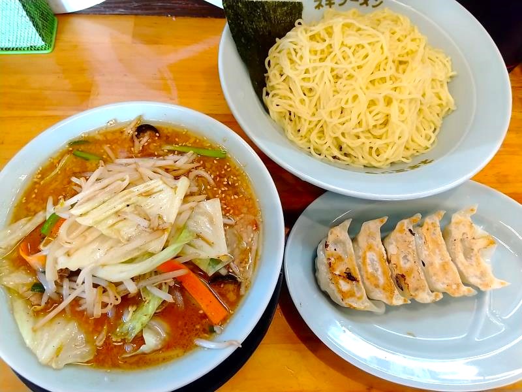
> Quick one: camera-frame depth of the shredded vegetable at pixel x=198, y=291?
13.9 in.
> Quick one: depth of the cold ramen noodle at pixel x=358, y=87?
16.2 in.
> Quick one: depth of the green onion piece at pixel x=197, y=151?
15.6 in.
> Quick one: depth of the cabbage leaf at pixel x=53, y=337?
13.2 in.
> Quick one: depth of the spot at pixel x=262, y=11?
16.9 in.
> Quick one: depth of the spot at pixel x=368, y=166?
16.4 in.
